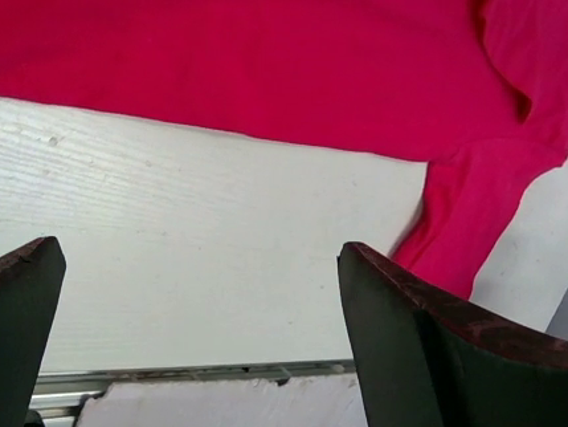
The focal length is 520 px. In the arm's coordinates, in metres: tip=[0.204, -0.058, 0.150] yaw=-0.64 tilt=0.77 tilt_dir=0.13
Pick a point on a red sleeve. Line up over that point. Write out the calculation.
Red sleeve: pixel (474, 187)
Spot straight below the gripper: (49, 143)
Error right in the image ~ 0.379 m
Error up in the image ~ -0.102 m
Image right, in the arm's axes = (cos(yaw), sin(yaw)) = (cos(-0.64), sin(-0.64)) = (0.802, -0.597)
Image up, in the arm's axes = (-sin(yaw), cos(yaw)) = (0.597, 0.802)
Move = error right * image right + error up * image up = 0.379 * (0.802, -0.597) + (-0.102) * (0.597, 0.802) = (0.243, -0.308) m
New position = tip + move = (0.204, -0.058) + (0.243, -0.308) = (0.447, -0.366) m
Length of the move = sqrt(0.243**2 + (-0.308)**2) = 0.392 m
Lined up already (within 0.02 m)? 0.392 >= 0.02, so no
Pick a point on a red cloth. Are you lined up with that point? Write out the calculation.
Red cloth: pixel (409, 15)
Spot straight below the gripper: (49, 143)
Error right in the image ~ 0.249 m
Error up in the image ~ 0.052 m
Image right, in the arm's axes = (cos(yaw), sin(yaw)) = (cos(-0.64), sin(-0.64)) = (0.802, -0.597)
Image up, in the arm's axes = (-sin(yaw), cos(yaw)) = (0.597, 0.802)
Move = error right * image right + error up * image up = 0.249 * (0.802, -0.597) + 0.052 * (0.597, 0.802) = (0.231, -0.107) m
New position = tip + move = (0.204, -0.058) + (0.231, -0.107) = (0.435, -0.165) m
Length of the move = sqrt(0.231**2 + (-0.107)**2) = 0.255 m
Lined up (within 0.02 m)? 0.255 >= 0.02, so no
